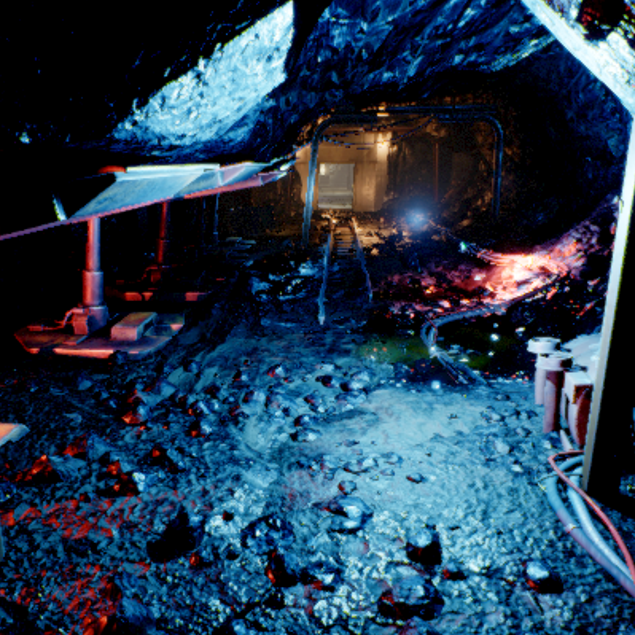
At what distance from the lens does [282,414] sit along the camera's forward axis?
16.0 feet

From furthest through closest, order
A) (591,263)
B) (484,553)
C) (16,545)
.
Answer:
1. (591,263)
2. (484,553)
3. (16,545)

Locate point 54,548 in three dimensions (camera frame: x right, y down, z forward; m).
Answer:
(-1.53, 1.35, 2.70)

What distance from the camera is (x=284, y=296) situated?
31.4ft

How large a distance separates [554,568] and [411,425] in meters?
1.85

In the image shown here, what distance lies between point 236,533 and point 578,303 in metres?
6.59

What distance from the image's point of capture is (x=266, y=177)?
832cm

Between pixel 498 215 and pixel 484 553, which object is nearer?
pixel 484 553

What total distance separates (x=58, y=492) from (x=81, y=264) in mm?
8067

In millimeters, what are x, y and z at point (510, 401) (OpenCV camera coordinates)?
(1867, 857, 5125)

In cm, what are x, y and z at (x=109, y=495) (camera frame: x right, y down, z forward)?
(-142, 122, 323)

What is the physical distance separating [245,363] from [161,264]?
423cm

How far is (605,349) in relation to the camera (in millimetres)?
3368

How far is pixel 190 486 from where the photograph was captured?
3445mm

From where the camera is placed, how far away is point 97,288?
6.56 metres

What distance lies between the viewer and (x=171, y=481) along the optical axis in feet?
11.4

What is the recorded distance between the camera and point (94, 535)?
285 cm

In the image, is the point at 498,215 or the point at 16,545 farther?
the point at 498,215

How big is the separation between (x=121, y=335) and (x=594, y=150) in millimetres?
9759

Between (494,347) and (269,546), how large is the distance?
200 inches

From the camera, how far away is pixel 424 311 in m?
8.70

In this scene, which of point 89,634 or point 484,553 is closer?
point 89,634

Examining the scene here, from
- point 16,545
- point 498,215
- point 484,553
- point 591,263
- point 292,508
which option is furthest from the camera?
point 498,215
